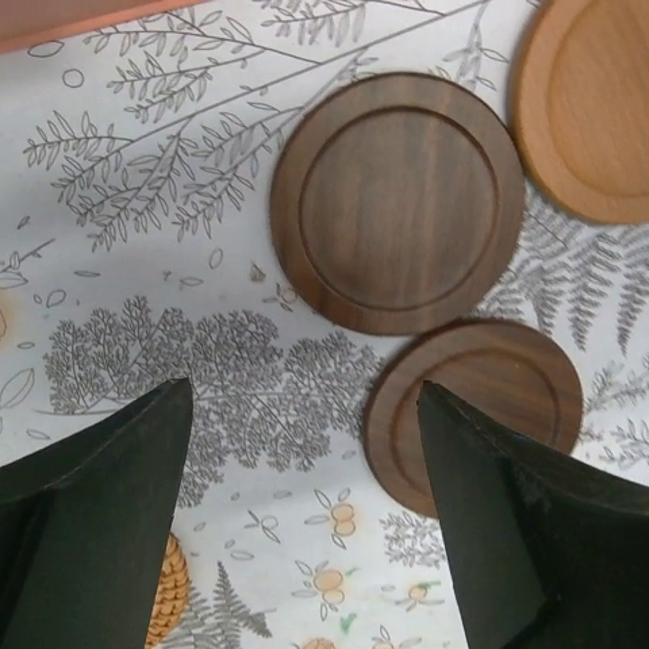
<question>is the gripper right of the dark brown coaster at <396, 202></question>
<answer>Nope.</answer>
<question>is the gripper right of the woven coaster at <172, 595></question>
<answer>Yep.</answer>
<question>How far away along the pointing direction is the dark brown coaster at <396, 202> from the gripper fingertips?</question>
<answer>That'd be 2.8 inches.</answer>
